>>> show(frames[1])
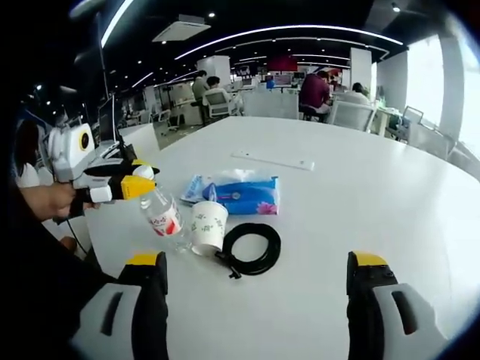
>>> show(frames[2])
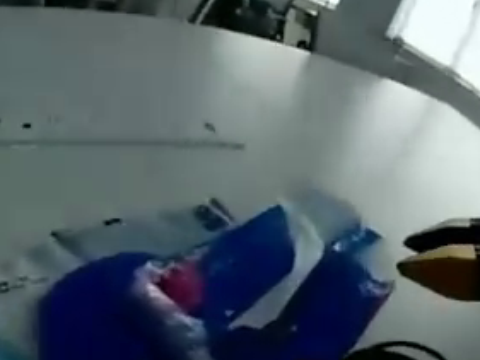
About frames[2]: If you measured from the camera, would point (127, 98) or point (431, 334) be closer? Point (431, 334).
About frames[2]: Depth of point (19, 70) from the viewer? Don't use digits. Forty centimetres.
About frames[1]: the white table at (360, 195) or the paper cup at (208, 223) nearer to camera The paper cup.
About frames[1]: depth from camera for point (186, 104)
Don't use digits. Three hundred ninety-four centimetres.
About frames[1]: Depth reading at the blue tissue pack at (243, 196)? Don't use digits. Thirty-three centimetres.
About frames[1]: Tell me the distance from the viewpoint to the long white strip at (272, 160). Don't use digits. Fifty-five centimetres.
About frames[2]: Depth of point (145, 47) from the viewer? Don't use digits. Fifty-six centimetres.
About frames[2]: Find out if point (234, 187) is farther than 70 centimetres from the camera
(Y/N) N.
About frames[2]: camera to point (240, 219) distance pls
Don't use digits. Twenty-nine centimetres.
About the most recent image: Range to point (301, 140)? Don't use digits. Forty-three centimetres.
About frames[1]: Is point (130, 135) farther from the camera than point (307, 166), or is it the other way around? Point (130, 135).
